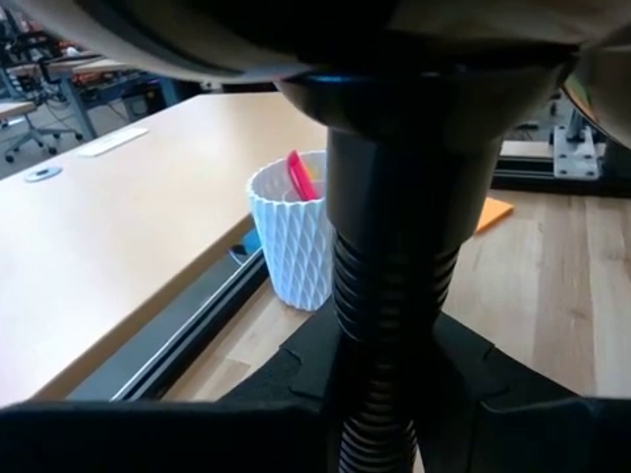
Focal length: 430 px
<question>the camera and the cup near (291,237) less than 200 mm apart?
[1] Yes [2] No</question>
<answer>[2] No</answer>
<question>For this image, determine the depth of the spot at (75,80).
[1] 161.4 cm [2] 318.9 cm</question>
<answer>[2] 318.9 cm</answer>
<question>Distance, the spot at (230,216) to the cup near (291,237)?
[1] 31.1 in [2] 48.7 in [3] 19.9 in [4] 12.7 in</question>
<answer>[4] 12.7 in</answer>
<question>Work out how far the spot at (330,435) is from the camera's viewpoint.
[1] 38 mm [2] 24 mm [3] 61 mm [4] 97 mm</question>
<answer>[3] 61 mm</answer>
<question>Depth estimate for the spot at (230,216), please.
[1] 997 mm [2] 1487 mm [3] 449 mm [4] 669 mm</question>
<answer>[4] 669 mm</answer>
